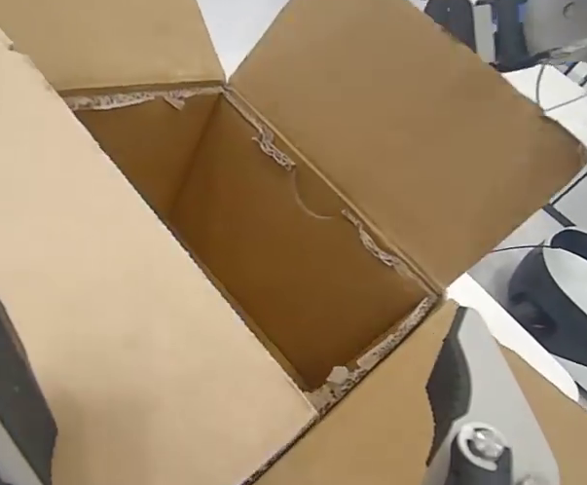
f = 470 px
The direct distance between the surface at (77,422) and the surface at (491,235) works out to 29.8 cm.
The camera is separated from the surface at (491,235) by 33.9 cm.
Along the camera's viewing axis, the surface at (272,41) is 37.3 cm out.
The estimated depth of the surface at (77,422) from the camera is 12.1 cm.
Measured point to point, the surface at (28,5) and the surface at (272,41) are 17.6 cm apart.
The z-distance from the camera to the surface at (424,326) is 28.2 cm.
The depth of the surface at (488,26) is 33.6 cm.
